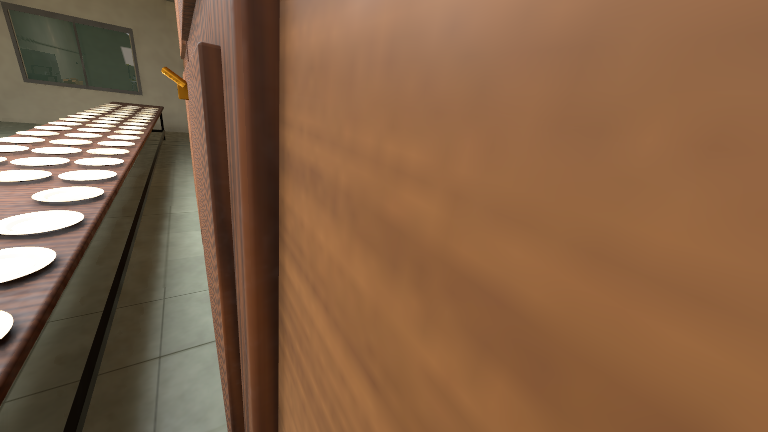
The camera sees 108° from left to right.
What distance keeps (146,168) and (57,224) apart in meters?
4.297

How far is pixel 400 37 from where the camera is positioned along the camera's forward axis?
0.159 m

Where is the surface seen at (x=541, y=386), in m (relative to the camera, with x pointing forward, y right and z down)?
(0.109, 0.061, 0.066)

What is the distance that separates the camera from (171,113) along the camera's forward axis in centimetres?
791.9

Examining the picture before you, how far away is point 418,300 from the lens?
16.7 cm

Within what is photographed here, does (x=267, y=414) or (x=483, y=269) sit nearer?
(x=483, y=269)

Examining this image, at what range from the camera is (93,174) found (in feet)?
6.034

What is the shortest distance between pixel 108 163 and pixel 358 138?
2800mm

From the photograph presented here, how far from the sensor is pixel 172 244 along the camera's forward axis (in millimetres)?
2619

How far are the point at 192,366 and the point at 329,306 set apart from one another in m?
1.746

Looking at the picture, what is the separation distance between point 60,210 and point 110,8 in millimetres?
8743

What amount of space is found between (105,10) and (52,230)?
29.435 ft

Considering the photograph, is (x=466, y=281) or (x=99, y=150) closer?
(x=466, y=281)

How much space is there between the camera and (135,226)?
92.98 inches

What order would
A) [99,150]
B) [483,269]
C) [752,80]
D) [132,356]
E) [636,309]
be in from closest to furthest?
[752,80]
[636,309]
[483,269]
[132,356]
[99,150]

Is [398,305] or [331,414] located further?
[331,414]

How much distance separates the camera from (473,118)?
123 millimetres

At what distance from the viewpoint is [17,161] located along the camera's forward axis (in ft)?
6.024

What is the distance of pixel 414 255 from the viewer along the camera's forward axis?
166 mm

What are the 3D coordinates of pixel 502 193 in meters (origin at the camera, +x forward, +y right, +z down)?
(0.115, 0.049, -0.009)

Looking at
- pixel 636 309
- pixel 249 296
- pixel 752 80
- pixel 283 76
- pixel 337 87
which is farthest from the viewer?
pixel 249 296

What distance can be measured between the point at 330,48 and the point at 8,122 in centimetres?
1063.1

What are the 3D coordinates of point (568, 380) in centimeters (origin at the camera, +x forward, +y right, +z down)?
(10.1, 6.6, 5.9)
